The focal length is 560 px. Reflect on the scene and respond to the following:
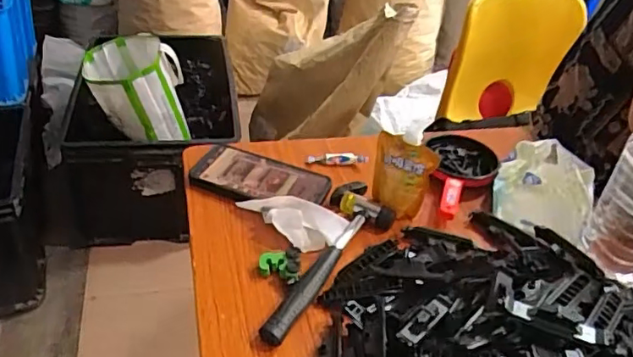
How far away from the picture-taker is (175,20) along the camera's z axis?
1.878 meters

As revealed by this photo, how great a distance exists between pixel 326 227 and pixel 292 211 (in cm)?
4.1

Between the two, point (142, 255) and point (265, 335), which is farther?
point (142, 255)

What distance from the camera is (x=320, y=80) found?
1547mm

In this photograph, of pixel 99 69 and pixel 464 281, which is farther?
pixel 99 69

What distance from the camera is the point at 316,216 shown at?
60.6cm

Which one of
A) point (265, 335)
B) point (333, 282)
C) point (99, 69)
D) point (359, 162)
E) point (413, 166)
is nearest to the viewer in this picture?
point (265, 335)

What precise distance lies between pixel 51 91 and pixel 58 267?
2.393 ft

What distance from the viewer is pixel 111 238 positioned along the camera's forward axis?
1440 millimetres

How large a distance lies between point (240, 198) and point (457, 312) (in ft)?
0.869

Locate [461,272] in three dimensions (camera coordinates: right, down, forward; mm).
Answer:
(138, 89, 556)

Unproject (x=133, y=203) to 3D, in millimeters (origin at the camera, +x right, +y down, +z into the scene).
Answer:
(-468, 63, 1395)

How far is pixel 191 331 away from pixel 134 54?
2.218ft

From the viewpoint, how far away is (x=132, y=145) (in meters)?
1.273

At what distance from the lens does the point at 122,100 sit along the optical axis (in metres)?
1.205

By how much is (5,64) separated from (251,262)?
3.753 feet

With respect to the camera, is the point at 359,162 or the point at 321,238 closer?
the point at 321,238

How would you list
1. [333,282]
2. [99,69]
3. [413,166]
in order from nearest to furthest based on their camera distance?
[333,282], [413,166], [99,69]

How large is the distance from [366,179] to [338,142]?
72mm

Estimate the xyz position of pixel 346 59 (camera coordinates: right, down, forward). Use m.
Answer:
(0.077, -0.309, 1.446)

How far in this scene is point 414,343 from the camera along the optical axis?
0.493 m

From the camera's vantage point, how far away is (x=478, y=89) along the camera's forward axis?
1143 mm

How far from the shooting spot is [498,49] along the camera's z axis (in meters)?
1.129
